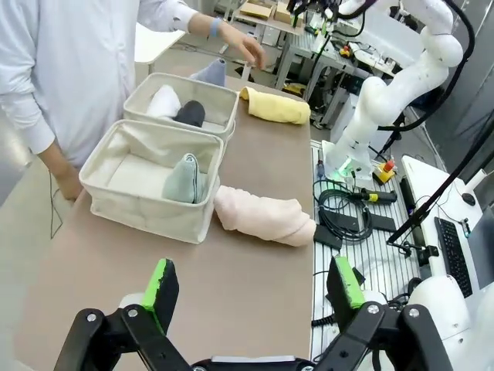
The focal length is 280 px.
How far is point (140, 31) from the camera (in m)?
1.322
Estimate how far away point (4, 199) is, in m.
1.394
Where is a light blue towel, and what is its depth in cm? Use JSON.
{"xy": [212, 73], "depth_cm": 86.3}
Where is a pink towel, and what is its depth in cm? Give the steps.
Pixel: (262, 219)
Opposite edges: (214, 205), (315, 227)
Size in the image = sqrt((315 - 214)^2 + (227 - 205)^2) = 103 px
Actual size: about 23.6 cm
Depth = focal length * actual size / size in the image = 280 * 23.6 / 103 = 64.2 cm
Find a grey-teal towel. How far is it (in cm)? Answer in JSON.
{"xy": [184, 180], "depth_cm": 50.1}
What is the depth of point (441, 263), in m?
0.838
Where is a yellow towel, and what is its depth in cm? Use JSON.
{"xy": [277, 107], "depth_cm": 95.1}
